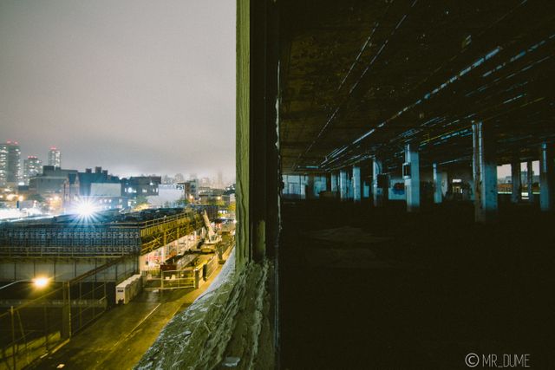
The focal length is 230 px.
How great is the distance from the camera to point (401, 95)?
7.54 m

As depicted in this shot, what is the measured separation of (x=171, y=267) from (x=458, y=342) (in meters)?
13.6

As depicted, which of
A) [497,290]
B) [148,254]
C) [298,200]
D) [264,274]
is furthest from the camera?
[298,200]

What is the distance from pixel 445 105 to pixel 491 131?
155 inches

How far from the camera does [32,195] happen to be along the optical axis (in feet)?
200

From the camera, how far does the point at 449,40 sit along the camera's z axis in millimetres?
4781

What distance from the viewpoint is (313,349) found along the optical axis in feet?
7.16

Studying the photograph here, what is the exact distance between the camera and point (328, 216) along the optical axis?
13.9 metres

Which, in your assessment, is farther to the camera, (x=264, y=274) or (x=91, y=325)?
(x=91, y=325)

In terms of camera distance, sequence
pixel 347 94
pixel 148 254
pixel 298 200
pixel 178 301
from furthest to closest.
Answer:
pixel 298 200 > pixel 148 254 > pixel 178 301 > pixel 347 94

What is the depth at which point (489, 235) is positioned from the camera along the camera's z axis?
777cm

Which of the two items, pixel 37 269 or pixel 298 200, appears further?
pixel 298 200

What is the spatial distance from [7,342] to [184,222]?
40.4 ft

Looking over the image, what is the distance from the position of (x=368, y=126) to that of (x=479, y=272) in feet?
27.0

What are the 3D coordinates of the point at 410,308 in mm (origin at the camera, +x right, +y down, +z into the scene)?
(1712, 1595, 2904)

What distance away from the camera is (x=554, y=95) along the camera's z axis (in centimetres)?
701

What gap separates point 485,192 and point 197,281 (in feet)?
44.4

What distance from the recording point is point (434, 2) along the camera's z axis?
370cm

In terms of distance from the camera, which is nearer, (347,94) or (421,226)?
(347,94)

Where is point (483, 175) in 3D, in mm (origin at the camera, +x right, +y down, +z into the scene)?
(9086, -421, 9961)

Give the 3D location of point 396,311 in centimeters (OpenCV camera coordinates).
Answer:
(151, 160, 285)

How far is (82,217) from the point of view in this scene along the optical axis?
25.2 metres

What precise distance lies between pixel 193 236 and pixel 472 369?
23165mm
